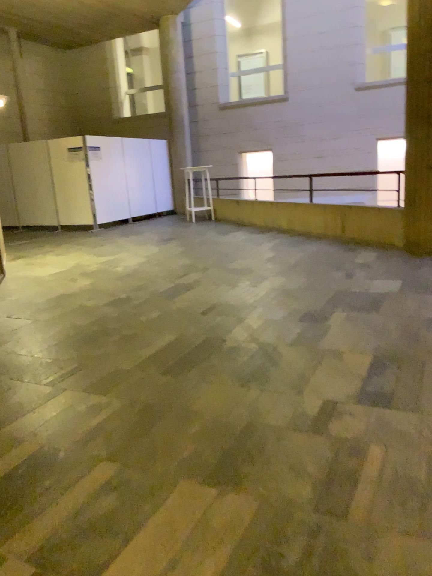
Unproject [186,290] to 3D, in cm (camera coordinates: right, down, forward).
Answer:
(-26, 8, 434)

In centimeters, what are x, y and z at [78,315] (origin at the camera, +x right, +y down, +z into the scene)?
(-110, 27, 386)

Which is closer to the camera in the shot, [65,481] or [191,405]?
[65,481]

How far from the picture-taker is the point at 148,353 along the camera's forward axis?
294 cm

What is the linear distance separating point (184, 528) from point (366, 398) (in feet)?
3.59

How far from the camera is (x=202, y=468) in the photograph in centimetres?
176

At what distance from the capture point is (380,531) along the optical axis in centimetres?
140

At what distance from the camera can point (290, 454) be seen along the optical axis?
70.9 inches

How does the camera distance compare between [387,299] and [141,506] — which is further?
[387,299]

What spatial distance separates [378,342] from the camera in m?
2.84

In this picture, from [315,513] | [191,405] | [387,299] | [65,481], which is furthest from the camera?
[387,299]

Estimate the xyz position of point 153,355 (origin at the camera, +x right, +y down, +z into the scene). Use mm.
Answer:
(-376, 448, 2898)

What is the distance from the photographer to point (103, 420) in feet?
7.05

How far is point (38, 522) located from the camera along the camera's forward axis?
1.54 meters

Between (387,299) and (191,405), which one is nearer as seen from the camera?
(191,405)

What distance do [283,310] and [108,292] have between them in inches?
69.8

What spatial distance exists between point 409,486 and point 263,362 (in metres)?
1.18

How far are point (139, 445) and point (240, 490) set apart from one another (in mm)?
504

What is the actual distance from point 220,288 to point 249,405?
7.17 ft

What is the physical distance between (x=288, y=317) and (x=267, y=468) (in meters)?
1.77

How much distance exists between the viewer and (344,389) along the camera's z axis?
2289 mm

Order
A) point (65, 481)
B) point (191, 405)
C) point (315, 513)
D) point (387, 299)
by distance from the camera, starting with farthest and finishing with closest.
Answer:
point (387, 299)
point (191, 405)
point (65, 481)
point (315, 513)

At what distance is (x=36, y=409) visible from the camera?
230 cm
